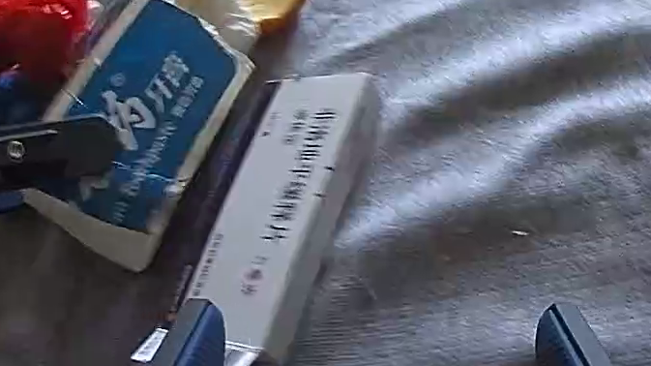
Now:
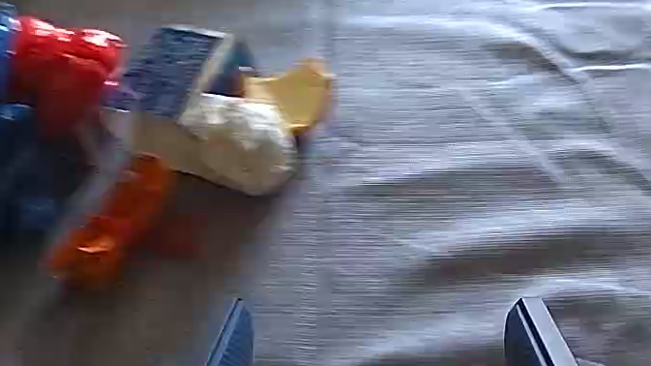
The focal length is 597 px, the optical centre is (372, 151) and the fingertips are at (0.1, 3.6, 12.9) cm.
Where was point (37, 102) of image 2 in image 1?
[19, 63]
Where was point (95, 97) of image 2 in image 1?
[69, 42]
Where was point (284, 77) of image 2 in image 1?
out of view
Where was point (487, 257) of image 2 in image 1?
[486, 96]
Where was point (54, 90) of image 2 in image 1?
[17, 44]
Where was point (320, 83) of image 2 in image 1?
out of view
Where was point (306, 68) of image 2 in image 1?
out of view
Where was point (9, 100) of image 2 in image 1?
out of view
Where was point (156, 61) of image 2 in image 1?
out of view
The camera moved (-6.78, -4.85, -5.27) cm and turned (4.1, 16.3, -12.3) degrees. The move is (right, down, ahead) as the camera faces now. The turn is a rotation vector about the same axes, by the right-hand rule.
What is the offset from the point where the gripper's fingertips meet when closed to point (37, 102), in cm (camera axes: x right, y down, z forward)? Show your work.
Match in image 1: (19, 63)
Lens distortion: too large to triangulate
Estimated depth ≈ 24.6 cm
Right of the camera ≈ -15.6 cm
Down from the camera ≈ -2.3 cm
From the fingertips = (right, down, depth) − fingertips = (-15.6, -2.3, 24.6) − (0.1, 3.6, 12.9) = (-15.7, -5.9, 11.7) cm
If I closed now, would that point be between the fingertips? no
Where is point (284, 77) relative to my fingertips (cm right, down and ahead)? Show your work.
Match in image 1: out of view, so can't triangulate
Estimated depth ≈ 31.7 cm
Right of the camera = (x − centre x) × depth ÷ focal length = (284 − 372) × 31.7 ÷ 597 = -4.7 cm
Down from the camera = (y − centre y) × depth ÷ focal length = (77 − 151) × 31.7 ÷ 597 = -3.9 cm
From the fingertips = (right, down, depth) − fingertips = (-4.7, -3.9, 31.7) − (0.1, 3.6, 12.9) = (-4.8, -7.5, 18.8) cm
If I closed now, would that point be between the fingertips? no
